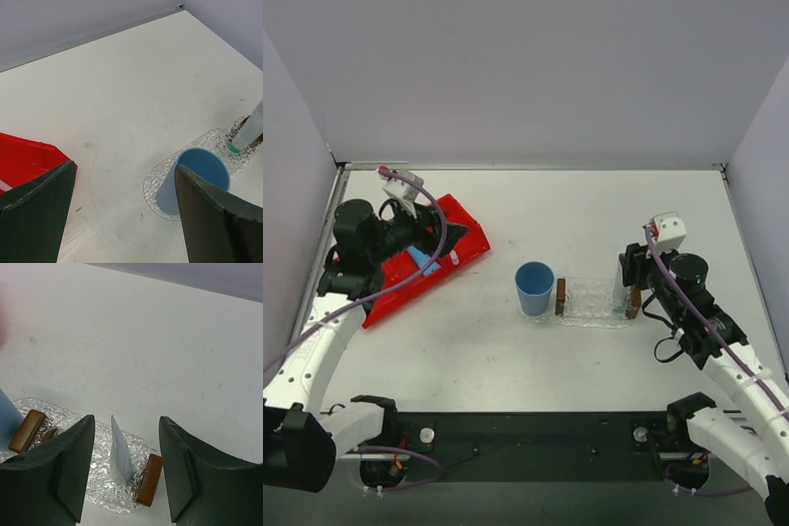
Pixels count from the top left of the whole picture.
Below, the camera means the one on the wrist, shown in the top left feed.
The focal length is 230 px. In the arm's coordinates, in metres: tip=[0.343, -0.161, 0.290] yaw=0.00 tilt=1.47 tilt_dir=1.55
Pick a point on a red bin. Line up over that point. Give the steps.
Red bin: at (5, 157)
Spot straight below the gripper: (93, 241)
Gap right in the image ~ -0.170 m
Gap up in the image ~ 0.127 m
Image right, in the arm's axes = (cos(yaw), sin(yaw)) = (cos(0.00), sin(0.00)) = (1.000, 0.000)
Image up, in the arm's axes = (-sin(yaw), cos(yaw)) = (0.000, 1.000)
Move = gap right * image right + gap up * image up = -0.170 * (1.000, 0.000) + 0.127 * (0.000, 1.000) = (-0.170, 0.127) m
Goal = tip + move = (0.343, -0.161) + (-0.170, 0.127) = (0.173, -0.034) m
Length of the move = sqrt((-0.170)**2 + 0.127**2) = 0.212 m
Lined up before moving (within 0.02 m)? 0.212 >= 0.02, so no
